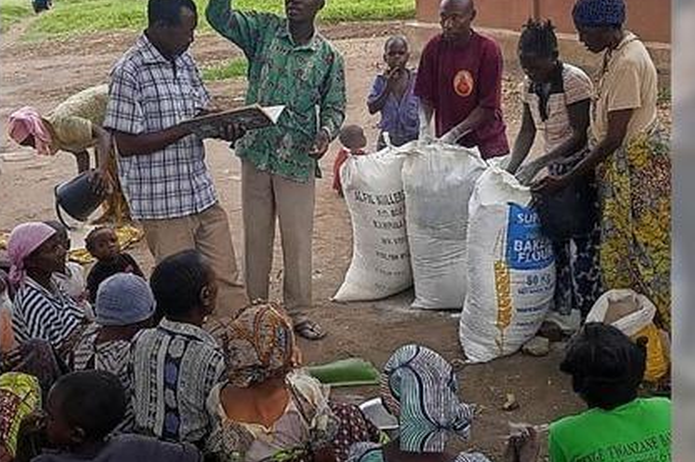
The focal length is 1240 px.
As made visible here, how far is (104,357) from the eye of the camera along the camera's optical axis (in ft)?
11.4

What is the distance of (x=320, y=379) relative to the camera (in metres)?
4.56

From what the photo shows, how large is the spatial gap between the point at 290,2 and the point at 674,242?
12.2 feet

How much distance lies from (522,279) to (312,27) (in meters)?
1.29

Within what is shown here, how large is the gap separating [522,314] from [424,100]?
1.40 meters

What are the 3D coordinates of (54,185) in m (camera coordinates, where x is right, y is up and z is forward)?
(-2.12, 0.32, 8.90)

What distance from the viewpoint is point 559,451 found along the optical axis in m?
2.71

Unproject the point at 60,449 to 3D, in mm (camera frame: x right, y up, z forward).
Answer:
(-686, -523, 2954)

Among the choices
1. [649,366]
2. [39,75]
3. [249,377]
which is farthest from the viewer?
[39,75]

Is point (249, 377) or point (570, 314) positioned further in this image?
point (570, 314)

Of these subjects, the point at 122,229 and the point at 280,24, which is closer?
the point at 280,24

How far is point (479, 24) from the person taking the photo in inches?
534

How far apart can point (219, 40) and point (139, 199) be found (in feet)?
55.3

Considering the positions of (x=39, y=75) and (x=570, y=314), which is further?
(x=39, y=75)

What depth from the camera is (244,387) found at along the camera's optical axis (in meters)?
3.10

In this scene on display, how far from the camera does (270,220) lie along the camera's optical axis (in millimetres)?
5177

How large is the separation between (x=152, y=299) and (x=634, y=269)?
5.94 ft

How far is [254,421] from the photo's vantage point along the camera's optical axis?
3.10m

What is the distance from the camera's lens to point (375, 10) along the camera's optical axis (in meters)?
21.9

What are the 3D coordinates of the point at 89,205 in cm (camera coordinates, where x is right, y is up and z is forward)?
(-118, 11, 565)

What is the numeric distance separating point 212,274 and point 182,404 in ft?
1.37

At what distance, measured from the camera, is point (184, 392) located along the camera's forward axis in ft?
10.9

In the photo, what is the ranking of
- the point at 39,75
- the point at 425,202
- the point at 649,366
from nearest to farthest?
the point at 649,366 → the point at 425,202 → the point at 39,75
